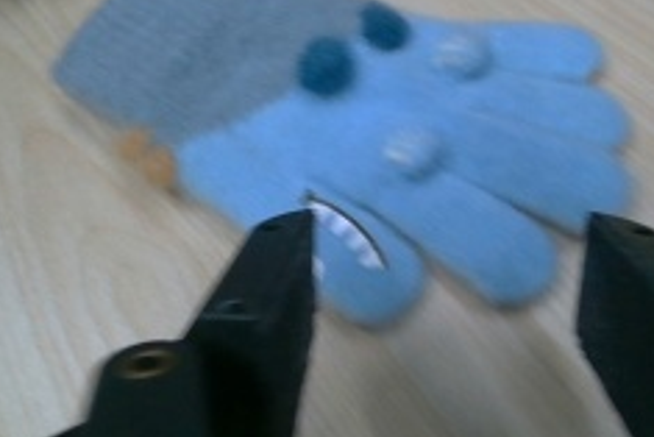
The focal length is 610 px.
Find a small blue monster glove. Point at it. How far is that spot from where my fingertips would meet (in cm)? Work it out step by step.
Where the fingertips would meet: at (436, 246), depth ≈ 11.2 cm
Small blue monster glove: at (424, 126), depth ≈ 13.7 cm
Forward = object depth - fingertip depth = 13.7 - 11.2 = 2.5 cm
Right of the fingertips ≈ -0.1 cm
Down from the fingertips ≈ -2.6 cm
Total distance = √(forward² + right² + down²) = √(2.5² + (-0.1)² + (-2.6)²) = 3.6 cm
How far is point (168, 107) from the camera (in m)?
0.141
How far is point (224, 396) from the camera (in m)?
0.069
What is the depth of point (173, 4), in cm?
15.1
